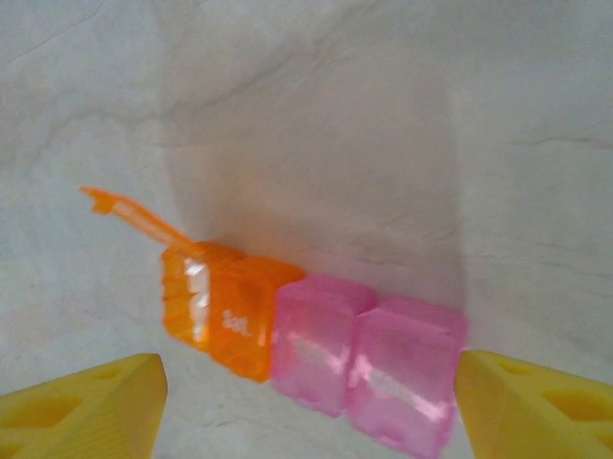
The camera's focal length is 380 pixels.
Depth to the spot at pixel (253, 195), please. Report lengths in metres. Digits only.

0.149

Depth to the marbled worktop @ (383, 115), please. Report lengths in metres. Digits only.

0.117

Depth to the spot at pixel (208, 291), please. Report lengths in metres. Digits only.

0.139

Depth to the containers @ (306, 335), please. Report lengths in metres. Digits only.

0.115

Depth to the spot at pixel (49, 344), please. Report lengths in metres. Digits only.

0.269

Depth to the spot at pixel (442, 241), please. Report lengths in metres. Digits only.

0.113

